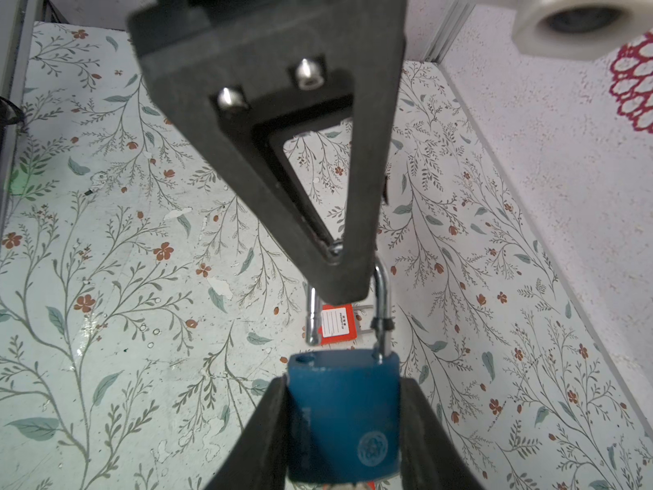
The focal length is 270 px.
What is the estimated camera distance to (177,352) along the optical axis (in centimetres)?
28.1

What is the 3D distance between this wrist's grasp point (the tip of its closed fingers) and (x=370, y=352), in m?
0.016

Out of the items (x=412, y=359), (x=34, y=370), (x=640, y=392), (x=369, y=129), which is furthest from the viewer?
(x=640, y=392)

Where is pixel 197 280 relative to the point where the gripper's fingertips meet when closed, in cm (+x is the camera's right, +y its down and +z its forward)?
(-14.4, -1.2, 21.5)

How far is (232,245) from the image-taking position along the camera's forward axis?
0.335 m

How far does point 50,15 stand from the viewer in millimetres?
430

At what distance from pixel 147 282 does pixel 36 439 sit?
13.1 cm

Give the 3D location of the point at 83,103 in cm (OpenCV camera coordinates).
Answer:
(-30.5, -16.8, 36.3)

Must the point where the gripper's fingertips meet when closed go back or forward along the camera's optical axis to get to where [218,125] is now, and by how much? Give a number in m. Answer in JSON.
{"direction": "back", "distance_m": 0.033}

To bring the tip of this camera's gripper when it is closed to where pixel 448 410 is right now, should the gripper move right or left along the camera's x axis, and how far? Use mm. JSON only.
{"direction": "right", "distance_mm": 138}

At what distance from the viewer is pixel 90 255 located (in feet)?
0.976

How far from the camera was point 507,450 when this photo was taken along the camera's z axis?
313 millimetres

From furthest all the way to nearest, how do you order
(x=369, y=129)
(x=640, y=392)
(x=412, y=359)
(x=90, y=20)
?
(x=90, y=20) → (x=640, y=392) → (x=412, y=359) → (x=369, y=129)

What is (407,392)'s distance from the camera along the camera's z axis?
0.085 meters

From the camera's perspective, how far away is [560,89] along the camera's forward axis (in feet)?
1.436

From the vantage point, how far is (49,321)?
269mm

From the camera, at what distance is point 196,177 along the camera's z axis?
35.9 centimetres

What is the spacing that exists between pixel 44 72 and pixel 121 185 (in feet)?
0.616

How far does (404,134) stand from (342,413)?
0.490 meters

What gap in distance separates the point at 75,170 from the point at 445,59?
2.444ft

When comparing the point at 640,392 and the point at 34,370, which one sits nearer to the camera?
the point at 34,370

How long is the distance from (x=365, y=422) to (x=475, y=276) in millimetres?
393

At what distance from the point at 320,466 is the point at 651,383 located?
0.619 m

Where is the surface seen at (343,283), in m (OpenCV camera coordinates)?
(0.006, 0.011, 0.084)

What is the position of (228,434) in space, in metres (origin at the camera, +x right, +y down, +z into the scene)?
(-0.089, 0.163, 0.264)

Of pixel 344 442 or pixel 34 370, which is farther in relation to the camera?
pixel 34 370

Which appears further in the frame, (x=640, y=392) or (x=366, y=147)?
(x=640, y=392)
